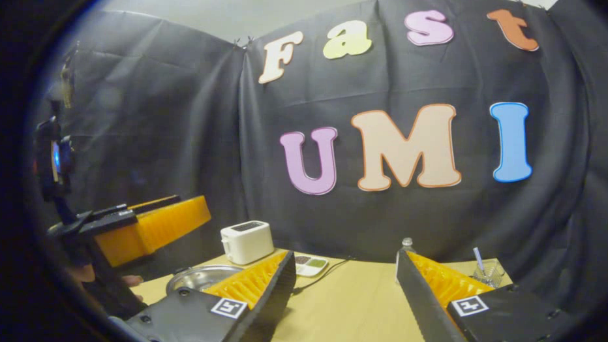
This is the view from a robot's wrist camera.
between point [318, 58] and point [385, 310] which is further from camera Answer: Point [318, 58].
between point [218, 81] and point [433, 217] which is further from camera Answer: Point [218, 81].
Looking at this photo, what's the depth of point [269, 198]? Answer: Approximately 100.6 centimeters.
Point [288, 93] is less than 190 centimeters from camera, true? Return a boolean. Answer: True
From the camera, how far is point [276, 116]? Answer: Approximately 95.6 centimeters.
